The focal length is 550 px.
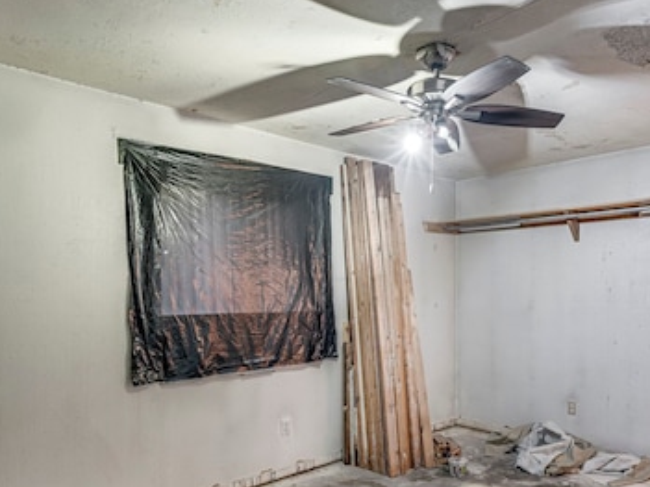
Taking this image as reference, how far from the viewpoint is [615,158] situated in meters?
4.16

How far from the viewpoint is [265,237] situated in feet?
12.4

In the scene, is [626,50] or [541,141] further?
[541,141]

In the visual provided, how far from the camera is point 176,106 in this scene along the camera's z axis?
348cm

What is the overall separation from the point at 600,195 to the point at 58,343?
3.91m

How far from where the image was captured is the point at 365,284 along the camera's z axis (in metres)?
4.07

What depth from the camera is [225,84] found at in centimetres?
308

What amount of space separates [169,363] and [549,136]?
9.58 feet

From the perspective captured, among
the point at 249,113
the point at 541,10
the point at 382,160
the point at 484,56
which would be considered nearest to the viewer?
the point at 541,10

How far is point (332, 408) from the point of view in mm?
4083

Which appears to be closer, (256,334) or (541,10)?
(541,10)

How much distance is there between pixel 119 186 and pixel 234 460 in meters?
1.86

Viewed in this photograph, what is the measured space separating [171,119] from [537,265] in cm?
311

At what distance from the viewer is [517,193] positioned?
188 inches

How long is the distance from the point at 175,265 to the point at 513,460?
2881 mm

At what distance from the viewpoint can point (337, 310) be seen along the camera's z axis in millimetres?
4159

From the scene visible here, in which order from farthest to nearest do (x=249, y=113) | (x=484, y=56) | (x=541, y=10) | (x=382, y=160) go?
(x=382, y=160) → (x=249, y=113) → (x=484, y=56) → (x=541, y=10)

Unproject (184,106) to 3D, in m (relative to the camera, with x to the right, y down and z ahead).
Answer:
(-0.83, -0.81, 3.48)

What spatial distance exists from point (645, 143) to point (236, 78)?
2954 mm

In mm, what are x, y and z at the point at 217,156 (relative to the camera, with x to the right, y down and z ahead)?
(-669, -540, 3638)

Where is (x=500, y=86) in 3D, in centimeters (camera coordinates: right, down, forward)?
(73, -64, 226)

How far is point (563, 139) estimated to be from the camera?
3846mm

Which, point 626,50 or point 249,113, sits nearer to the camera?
point 626,50
